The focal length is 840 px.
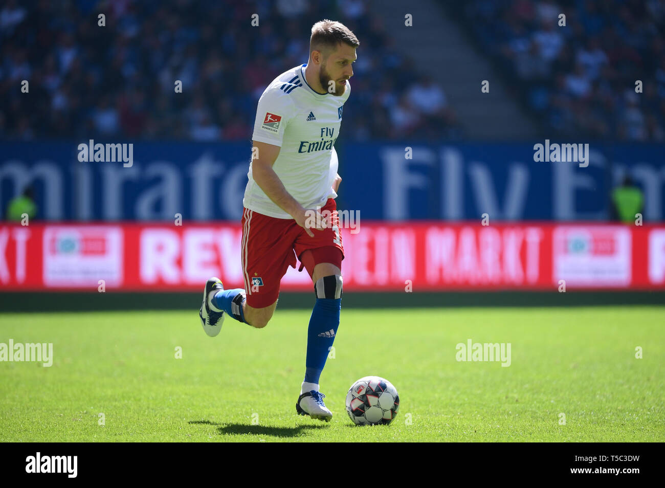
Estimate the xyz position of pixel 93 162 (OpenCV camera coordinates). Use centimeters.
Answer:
(-471, -161, 1661)

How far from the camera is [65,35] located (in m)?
18.7

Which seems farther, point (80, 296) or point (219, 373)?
point (80, 296)

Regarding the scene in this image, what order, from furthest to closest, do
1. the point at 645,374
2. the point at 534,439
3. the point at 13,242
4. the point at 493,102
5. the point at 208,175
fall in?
the point at 493,102 → the point at 208,175 → the point at 13,242 → the point at 645,374 → the point at 534,439

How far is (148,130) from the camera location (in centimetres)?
1780

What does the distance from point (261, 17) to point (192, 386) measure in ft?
47.5

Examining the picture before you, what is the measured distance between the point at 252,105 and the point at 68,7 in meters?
4.98

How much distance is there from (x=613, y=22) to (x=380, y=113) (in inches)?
256

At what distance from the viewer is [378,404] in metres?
5.35

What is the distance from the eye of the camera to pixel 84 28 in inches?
739

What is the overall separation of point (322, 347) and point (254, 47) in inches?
576

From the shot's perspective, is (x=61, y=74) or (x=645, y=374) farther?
(x=61, y=74)

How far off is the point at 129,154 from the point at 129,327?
6751 mm

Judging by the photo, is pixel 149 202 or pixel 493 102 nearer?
pixel 149 202

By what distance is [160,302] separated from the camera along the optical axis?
45.3 ft

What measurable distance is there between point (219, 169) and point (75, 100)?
376 centimetres

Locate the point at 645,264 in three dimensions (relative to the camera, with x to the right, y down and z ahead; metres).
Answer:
(5.26, 0.35, 14.16)

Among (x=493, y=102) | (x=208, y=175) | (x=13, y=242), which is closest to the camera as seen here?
(x=13, y=242)

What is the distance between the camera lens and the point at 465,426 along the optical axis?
5.23m

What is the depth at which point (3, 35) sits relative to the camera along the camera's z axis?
18.6 meters

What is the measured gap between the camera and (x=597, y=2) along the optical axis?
20.7 meters

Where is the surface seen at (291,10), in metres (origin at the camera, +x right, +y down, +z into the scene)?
(-0.97, -5.49, 19.78)

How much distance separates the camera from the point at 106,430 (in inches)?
200
